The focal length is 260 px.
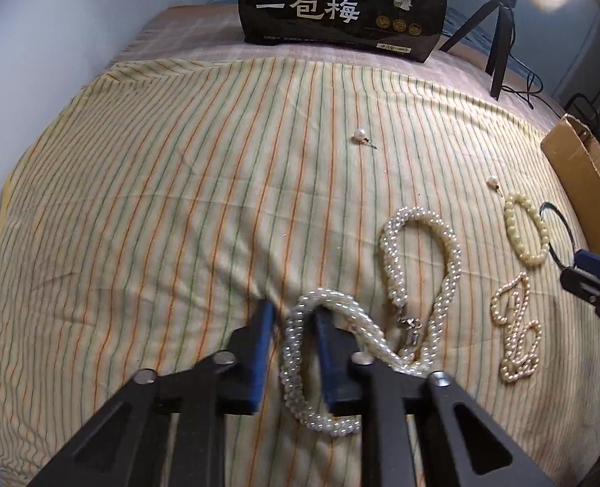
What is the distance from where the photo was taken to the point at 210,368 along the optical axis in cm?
7.2

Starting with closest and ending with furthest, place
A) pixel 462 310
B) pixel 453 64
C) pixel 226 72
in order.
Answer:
pixel 462 310
pixel 226 72
pixel 453 64

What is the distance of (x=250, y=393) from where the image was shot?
6.7 cm

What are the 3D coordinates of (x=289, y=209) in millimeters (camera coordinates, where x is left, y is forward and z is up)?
(5, 137, 18)

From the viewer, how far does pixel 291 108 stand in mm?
171

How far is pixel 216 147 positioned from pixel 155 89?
0.369 feet

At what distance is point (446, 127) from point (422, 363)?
190 millimetres

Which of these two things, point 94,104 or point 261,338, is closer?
point 261,338

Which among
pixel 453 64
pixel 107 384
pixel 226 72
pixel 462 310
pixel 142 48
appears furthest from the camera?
pixel 453 64

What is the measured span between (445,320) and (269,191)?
0.395 ft

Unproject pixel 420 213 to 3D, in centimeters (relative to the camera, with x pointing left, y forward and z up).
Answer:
(-7.0, 13.9, 1.7)

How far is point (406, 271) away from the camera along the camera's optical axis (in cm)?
13.0

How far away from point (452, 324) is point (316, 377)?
7.8 centimetres

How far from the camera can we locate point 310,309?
0.381 feet

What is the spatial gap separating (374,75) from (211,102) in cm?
15.4

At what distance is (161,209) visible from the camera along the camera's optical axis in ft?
0.43

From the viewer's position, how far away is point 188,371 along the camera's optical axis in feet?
0.23

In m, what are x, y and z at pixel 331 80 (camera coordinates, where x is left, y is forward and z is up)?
(-0.028, 0.191, 0.140)

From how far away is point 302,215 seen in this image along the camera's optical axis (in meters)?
0.14

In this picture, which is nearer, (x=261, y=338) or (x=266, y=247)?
(x=261, y=338)

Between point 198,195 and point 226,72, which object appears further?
point 226,72

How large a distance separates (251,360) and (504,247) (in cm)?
17.6

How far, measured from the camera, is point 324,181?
5.78 inches
